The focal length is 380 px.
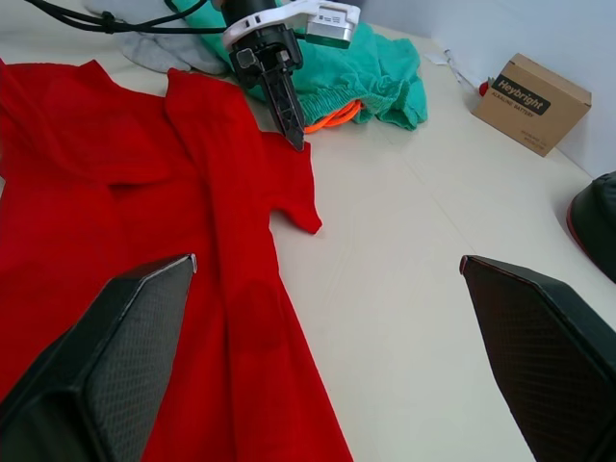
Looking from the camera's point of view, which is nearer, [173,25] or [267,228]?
[267,228]

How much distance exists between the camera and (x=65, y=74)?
28.7cm

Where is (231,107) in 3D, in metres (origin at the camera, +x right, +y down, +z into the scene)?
(-0.064, -0.100, 0.313)

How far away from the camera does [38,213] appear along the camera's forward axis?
205 millimetres

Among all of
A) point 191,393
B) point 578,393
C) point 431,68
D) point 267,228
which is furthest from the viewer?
point 431,68

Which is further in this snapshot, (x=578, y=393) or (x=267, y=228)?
(x=267, y=228)

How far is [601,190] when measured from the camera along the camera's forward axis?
16.96 inches

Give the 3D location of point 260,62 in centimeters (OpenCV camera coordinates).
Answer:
(-4.1, -14.0, 31.7)

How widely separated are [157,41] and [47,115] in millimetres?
182

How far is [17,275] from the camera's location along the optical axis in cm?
18.1

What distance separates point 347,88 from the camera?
387 mm

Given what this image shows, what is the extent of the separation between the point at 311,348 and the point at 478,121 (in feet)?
1.765

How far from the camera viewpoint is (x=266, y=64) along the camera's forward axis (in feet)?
1.056

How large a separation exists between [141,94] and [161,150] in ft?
0.242

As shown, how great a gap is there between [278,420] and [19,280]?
14.1cm

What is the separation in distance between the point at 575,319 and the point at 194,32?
0.425m

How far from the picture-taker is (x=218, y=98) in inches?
12.39

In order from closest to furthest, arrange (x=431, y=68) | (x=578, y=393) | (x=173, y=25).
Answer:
(x=578, y=393), (x=173, y=25), (x=431, y=68)

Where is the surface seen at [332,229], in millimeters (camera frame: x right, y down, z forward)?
(18, 1, 297)

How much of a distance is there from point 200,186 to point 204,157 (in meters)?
0.025

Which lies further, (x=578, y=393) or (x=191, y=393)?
(x=191, y=393)

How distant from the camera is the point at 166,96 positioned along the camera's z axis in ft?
1.032

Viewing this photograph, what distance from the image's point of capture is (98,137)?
0.259m
